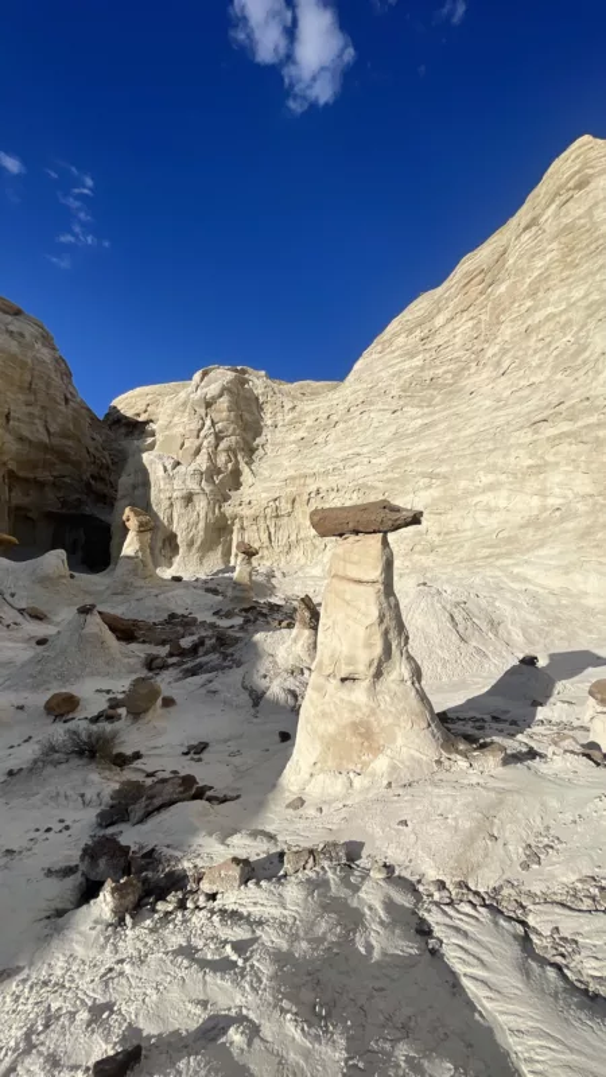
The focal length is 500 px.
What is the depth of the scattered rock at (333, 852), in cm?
296.8
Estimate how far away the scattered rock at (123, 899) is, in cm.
266.6
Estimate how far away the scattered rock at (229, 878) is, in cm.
278.9
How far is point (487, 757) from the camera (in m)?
3.752
